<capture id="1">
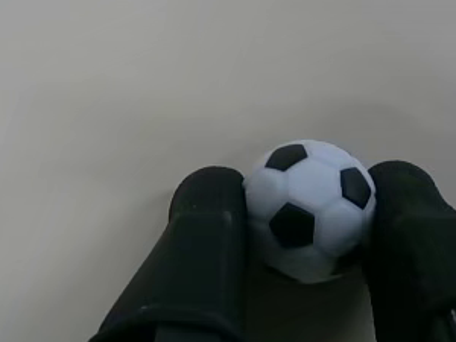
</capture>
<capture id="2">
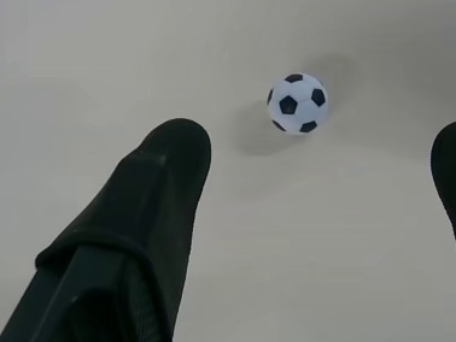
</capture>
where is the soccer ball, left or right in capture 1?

Right

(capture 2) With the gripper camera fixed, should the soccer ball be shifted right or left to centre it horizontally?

Left

